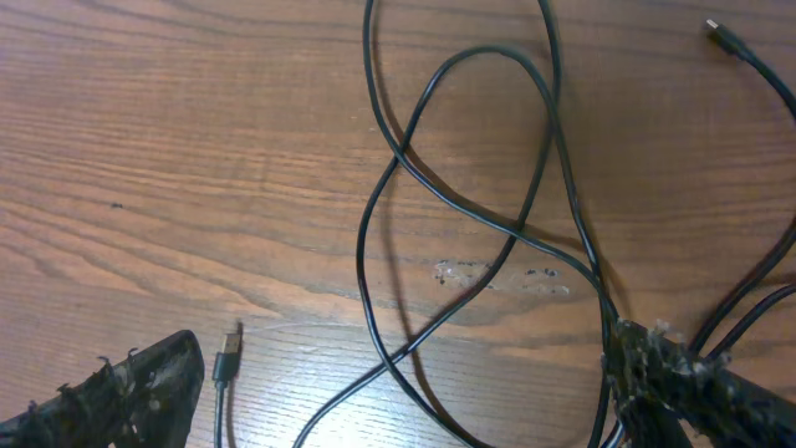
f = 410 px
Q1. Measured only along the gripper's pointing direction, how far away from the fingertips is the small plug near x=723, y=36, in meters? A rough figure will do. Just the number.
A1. 0.19

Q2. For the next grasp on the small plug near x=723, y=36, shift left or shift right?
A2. right

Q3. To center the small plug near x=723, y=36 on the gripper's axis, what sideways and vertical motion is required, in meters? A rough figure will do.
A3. 0.20 to the right, 0.07 up

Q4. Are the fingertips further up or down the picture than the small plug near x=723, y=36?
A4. down

